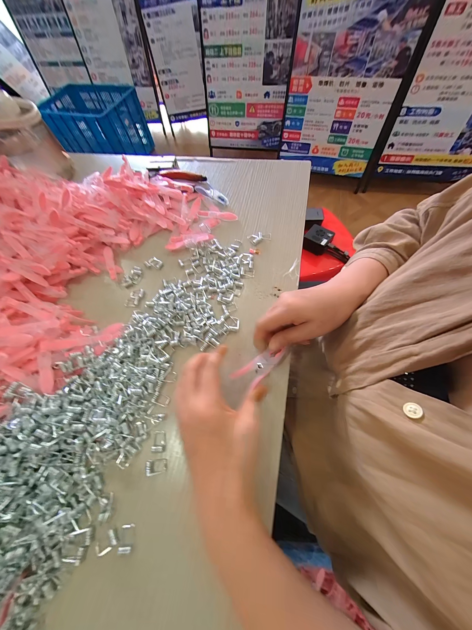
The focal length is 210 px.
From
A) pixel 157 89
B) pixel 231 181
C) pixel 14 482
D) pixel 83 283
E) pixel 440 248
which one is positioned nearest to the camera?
pixel 440 248

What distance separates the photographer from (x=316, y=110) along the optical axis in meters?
1.201

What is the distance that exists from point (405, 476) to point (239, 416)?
13.0 cm

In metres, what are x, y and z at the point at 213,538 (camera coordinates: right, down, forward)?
(-0.017, 0.170, 0.156)

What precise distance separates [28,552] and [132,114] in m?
2.359

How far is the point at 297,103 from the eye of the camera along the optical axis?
4.007 ft

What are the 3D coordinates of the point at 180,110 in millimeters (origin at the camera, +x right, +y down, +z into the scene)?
(-487, -1781, 1790)

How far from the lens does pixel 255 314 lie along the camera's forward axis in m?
0.310

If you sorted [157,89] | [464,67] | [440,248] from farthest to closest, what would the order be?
[157,89], [464,67], [440,248]

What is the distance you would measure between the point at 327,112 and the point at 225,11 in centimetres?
80.3

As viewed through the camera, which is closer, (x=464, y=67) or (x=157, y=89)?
(x=464, y=67)

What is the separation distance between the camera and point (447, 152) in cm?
122.9

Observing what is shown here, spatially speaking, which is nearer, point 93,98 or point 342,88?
point 342,88

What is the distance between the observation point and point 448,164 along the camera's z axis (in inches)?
49.80

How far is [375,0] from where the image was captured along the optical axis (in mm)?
1012

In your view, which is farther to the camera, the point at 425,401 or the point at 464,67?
the point at 464,67

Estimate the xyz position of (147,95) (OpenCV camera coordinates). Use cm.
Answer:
(-76.7, -189.0, 177.2)

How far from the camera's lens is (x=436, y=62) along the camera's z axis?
103.5cm

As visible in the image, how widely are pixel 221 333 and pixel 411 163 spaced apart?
70.48 inches

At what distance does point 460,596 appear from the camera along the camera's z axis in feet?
0.383

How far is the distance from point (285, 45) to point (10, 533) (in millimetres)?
2159

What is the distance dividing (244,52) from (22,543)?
84.24 inches

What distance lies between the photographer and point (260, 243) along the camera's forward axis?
0.364 meters
